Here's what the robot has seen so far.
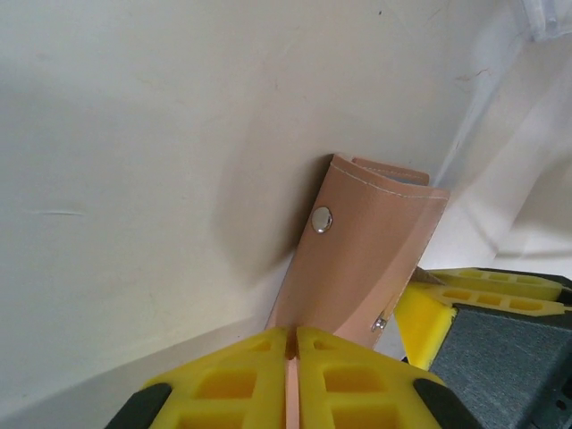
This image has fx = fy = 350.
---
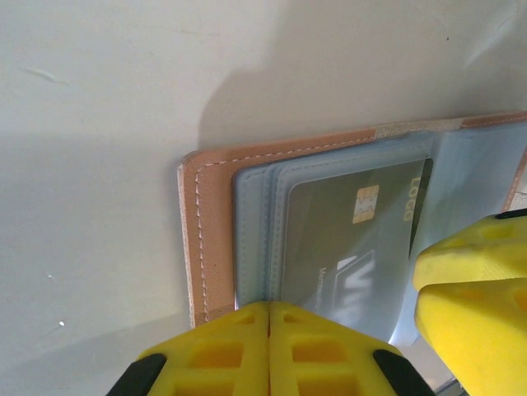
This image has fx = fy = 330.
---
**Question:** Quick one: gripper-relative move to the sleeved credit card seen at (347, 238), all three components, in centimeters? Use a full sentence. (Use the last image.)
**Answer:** In gripper coordinates, the offset from the fingertips to the sleeved credit card seen at (347, 238) is 2.4 cm right, 1.8 cm up and 1.5 cm forward.

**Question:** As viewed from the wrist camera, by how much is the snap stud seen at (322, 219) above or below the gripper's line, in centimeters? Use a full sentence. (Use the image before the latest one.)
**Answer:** According to the wrist camera, the snap stud seen at (322, 219) sits relative to the claw's center line at 3.1 cm up.

